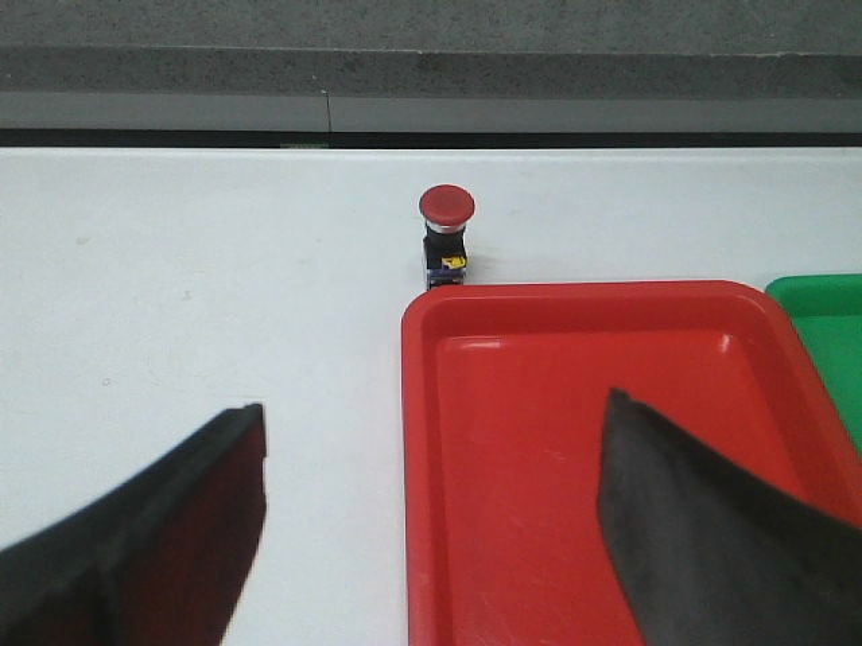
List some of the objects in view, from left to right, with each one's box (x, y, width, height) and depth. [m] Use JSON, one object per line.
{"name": "red plastic tray", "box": [403, 281, 459, 365], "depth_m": 0.446}
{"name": "small bottle with red cap", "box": [419, 184, 56, 105], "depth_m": 0.453}
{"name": "green plastic tray", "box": [766, 275, 96, 181], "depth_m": 0.506}

